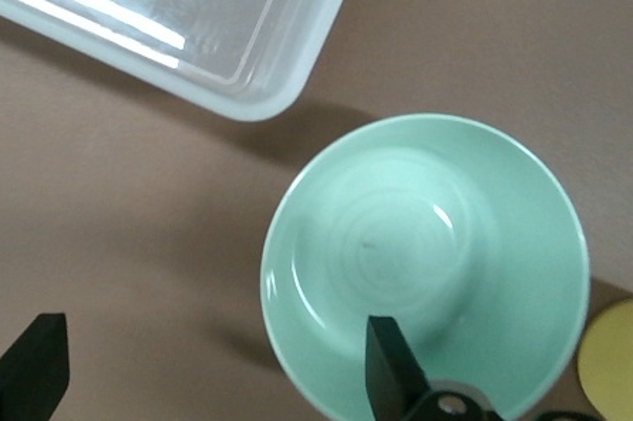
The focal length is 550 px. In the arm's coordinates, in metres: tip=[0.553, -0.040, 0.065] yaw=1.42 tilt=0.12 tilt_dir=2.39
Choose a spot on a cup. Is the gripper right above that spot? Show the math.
Cup: at (427, 222)
Spot straight below the gripper: (215, 292)
Gap right in the image ≈ 0.093 m
Gap up in the image ≈ 0.027 m
Image right, in the arm's axes = (cos(yaw), sin(yaw)) = (cos(1.42), sin(1.42)) = (0.150, 0.989)
Image up, in the arm's axes = (-sin(yaw), cos(yaw)) = (-0.989, 0.150)
Move = gap right × image right + gap up × image up = 0.093 × (0.150, 0.989) + 0.027 × (-0.989, 0.150) = (-0.013, 0.096) m
Goal = tip + move = (0.553, -0.040) + (-0.013, 0.096) = (0.540, 0.056) m
Length of the move = √((-0.013)² + 0.096²) = 0.097 m
Lined up (within 0.02 m)? 0.097 ≥ 0.02, so no
